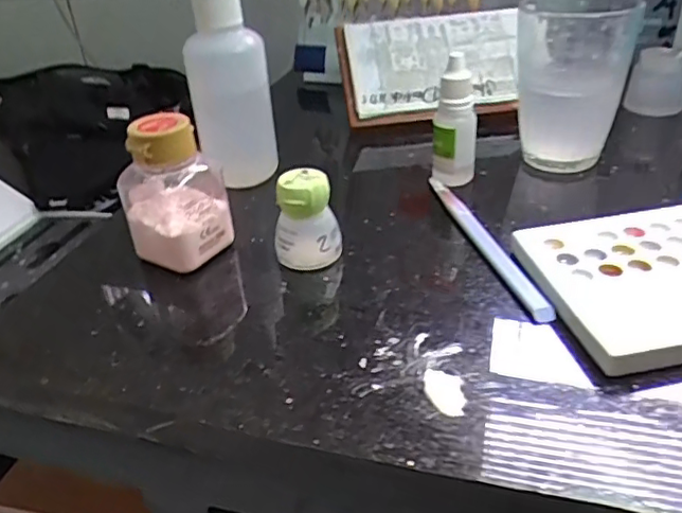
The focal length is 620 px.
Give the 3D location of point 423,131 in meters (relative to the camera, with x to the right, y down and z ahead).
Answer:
(0.063, -0.095, 0.470)

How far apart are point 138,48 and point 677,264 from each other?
742mm

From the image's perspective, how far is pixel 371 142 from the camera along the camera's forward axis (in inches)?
18.31

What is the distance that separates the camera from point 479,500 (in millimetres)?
204

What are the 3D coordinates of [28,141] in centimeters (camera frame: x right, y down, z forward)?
(-26.6, -9.8, 52.5)

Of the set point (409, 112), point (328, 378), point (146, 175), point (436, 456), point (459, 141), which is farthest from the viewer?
point (409, 112)

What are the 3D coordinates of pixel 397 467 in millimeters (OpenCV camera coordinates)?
(19, 71, 209)

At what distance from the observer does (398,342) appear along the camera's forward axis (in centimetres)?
25.9

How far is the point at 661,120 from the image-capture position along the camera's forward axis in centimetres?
46.5

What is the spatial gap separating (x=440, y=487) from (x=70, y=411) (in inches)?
6.05

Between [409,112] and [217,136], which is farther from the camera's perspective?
[409,112]

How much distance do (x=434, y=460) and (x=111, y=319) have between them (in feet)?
0.540

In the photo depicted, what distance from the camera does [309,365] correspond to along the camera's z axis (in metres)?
0.250

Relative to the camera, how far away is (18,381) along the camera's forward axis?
0.256 m

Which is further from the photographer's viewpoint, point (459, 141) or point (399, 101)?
point (399, 101)

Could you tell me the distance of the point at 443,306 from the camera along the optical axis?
278mm

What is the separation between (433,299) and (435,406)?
2.57 inches

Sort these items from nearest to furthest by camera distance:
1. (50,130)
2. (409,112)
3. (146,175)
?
(146,175) < (409,112) < (50,130)

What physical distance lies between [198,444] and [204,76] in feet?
0.710

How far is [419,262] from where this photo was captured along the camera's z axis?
1.018 ft

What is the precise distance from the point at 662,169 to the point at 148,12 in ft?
2.076

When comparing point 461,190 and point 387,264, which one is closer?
point 387,264

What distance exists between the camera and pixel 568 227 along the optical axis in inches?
11.99
